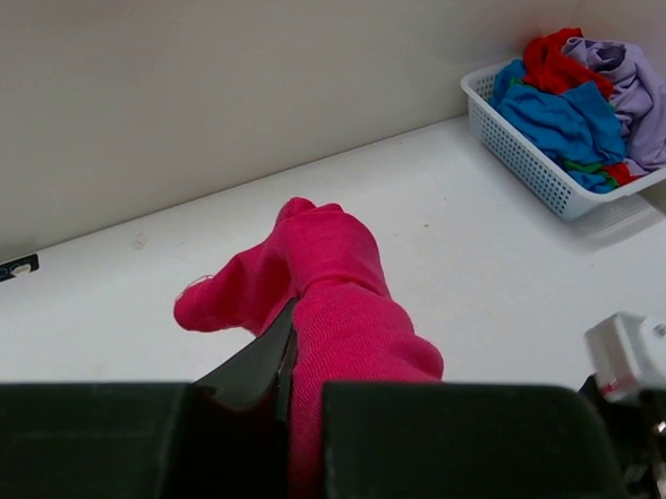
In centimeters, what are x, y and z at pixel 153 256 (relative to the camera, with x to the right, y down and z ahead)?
(-28.3, 1.1, 69.8)

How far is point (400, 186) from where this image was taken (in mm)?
796

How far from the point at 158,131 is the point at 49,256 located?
0.27 metres

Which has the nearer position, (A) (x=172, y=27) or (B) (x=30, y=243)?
(A) (x=172, y=27)

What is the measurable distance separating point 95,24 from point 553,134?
68.0 centimetres

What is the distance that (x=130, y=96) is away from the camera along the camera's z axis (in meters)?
0.59

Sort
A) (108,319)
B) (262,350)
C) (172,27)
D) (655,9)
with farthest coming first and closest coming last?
(655,9) > (108,319) > (172,27) > (262,350)

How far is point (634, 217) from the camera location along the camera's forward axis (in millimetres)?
758

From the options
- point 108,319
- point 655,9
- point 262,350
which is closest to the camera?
point 262,350

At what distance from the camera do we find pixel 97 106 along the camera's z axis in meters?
0.58

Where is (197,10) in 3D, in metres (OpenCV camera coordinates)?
(-0.166, -0.294, 0.548)

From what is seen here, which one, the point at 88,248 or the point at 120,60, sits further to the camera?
the point at 88,248

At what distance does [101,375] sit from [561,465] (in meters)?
0.66

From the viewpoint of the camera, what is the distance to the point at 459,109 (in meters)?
0.90

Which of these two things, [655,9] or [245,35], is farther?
[655,9]

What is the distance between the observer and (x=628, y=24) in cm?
75.3

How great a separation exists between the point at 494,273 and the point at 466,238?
76 millimetres

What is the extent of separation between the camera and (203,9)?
550 mm

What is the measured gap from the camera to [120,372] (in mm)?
587

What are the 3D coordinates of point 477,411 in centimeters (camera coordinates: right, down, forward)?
(1.1, 1.2, 3.3)

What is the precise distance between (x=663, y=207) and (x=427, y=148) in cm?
43.8

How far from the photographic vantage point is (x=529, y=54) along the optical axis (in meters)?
0.81

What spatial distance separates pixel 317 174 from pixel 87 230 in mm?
397
